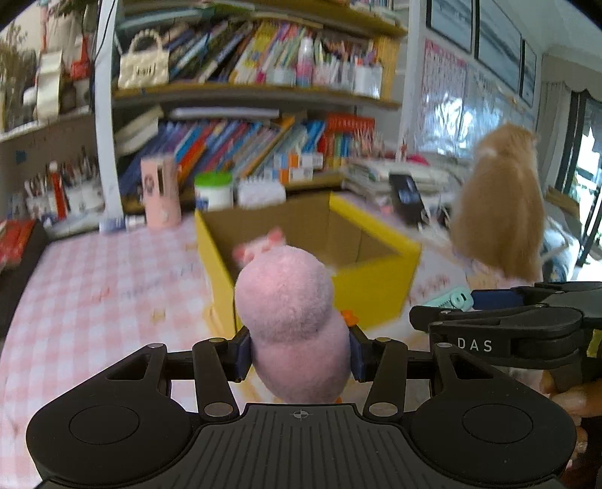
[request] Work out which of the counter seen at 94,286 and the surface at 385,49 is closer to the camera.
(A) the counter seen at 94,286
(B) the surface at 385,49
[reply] A
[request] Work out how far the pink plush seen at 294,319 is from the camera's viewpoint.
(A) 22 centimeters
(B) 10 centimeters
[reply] B
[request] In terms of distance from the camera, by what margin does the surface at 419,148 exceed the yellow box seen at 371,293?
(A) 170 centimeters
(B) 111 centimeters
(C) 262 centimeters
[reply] B
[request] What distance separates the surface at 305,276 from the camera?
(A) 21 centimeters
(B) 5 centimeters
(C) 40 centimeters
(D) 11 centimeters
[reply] D
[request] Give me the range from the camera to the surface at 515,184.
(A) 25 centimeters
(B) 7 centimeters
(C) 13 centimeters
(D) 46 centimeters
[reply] D
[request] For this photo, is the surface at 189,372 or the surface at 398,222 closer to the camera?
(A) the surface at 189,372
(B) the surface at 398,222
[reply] A
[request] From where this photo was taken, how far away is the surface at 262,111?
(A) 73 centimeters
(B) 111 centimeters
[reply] A
